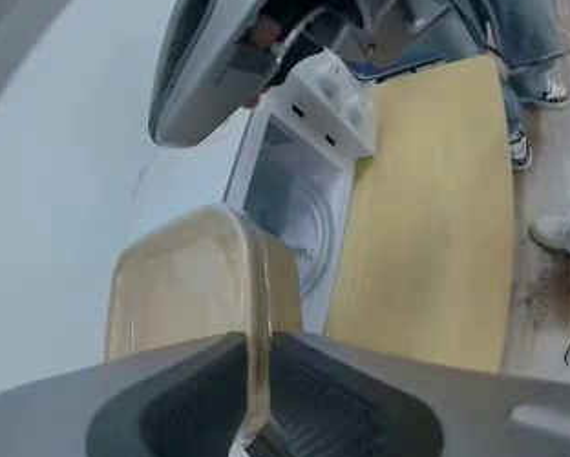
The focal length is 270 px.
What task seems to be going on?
Moving a container into or out of a microwave.
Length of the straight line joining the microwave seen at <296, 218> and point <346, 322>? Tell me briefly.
My estimate is 0.190m.
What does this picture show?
A gripper holds a pale, see-through plastic container near an open white microwave on a light wooden table, with another gripper above and people's legs and shoes in the background.
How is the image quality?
The picture is fairly well lit but somewhat soft and blurry.
